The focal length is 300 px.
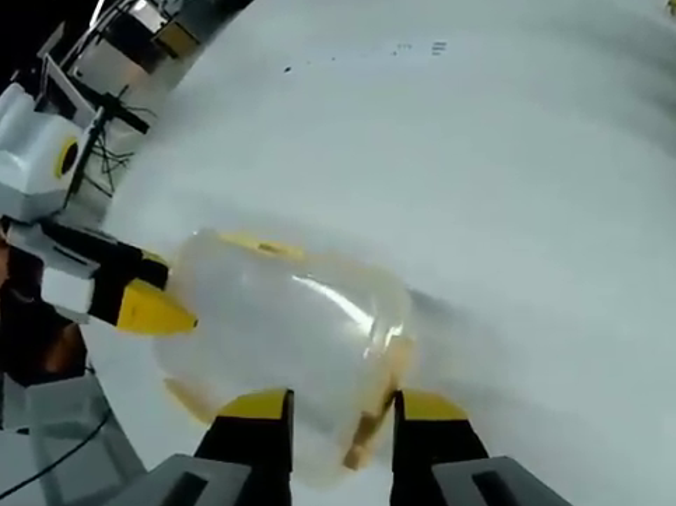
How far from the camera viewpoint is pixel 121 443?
0.312m

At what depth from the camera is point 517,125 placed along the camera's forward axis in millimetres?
188

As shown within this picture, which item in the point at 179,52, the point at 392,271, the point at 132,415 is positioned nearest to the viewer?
the point at 392,271

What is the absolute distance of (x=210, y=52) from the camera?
61.9 cm

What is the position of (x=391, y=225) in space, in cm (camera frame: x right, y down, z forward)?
(3.8, -2.0, 21.2)

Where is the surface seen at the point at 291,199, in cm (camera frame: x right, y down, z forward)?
(-4.2, -4.9, 26.7)

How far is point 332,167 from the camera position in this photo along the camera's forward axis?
0.842 ft

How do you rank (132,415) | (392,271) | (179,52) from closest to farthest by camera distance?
1. (392,271)
2. (132,415)
3. (179,52)

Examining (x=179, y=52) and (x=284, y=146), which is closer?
(x=284, y=146)

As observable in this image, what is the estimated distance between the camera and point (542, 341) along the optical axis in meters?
0.141

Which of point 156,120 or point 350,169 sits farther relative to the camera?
point 156,120

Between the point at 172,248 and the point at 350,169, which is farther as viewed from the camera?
the point at 172,248

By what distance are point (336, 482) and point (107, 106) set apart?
886 mm

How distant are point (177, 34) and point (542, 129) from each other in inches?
215.53

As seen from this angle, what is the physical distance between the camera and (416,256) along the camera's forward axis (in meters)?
0.196

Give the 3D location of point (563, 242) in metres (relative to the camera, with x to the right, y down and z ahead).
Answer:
(0.145, -0.008, 0.151)

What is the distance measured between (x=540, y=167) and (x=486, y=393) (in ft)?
0.521

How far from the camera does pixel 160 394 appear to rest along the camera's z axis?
0.275 metres

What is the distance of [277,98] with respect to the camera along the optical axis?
1.127ft

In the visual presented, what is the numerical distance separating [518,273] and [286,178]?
219mm

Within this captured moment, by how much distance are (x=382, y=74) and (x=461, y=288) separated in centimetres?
23.4

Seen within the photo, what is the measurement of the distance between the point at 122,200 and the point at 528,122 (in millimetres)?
719

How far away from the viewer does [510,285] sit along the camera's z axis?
16.1 centimetres
